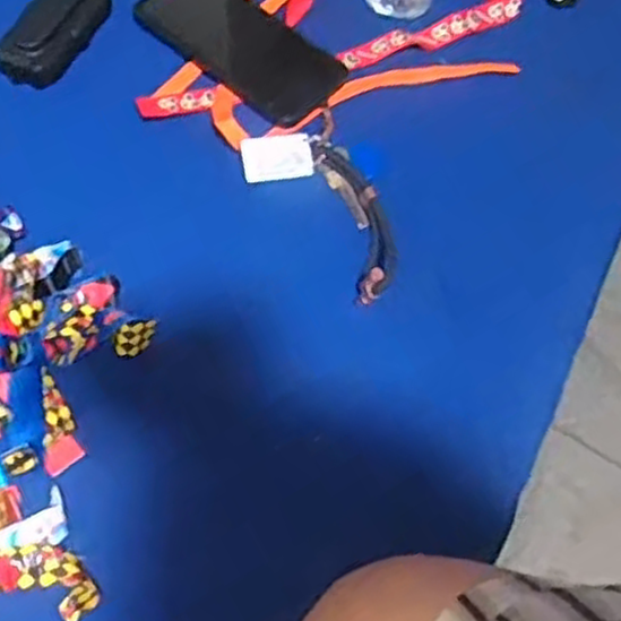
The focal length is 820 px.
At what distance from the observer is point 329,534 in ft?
1.588

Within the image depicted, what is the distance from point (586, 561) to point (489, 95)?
840 mm

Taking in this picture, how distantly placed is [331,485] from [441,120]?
312 millimetres

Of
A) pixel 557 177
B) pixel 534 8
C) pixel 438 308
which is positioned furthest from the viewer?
pixel 534 8

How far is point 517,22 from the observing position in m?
0.694

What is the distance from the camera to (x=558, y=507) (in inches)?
51.01

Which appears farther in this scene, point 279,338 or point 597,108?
point 597,108

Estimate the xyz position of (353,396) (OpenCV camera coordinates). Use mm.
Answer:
(26, 52, 510)

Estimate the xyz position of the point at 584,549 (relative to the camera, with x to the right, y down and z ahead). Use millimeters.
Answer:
(398, 346, 1258)

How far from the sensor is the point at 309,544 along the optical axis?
48.1 centimetres

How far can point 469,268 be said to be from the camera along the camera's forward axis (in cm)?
56.6

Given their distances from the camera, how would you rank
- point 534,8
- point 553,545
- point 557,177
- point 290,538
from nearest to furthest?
point 290,538 < point 557,177 < point 534,8 < point 553,545

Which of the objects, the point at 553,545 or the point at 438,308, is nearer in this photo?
the point at 438,308

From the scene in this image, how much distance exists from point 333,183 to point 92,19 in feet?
0.755

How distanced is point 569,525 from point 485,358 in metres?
0.851

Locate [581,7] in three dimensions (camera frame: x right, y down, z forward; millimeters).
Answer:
(241, -270, 727)

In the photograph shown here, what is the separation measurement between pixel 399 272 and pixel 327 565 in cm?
18.9

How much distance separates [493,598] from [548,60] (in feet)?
1.656

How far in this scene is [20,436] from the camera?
44.7cm

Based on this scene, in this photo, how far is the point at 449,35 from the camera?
0.665 m

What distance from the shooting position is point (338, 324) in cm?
53.2

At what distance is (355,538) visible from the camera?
483 millimetres

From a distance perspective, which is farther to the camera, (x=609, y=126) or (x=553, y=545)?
(x=553, y=545)
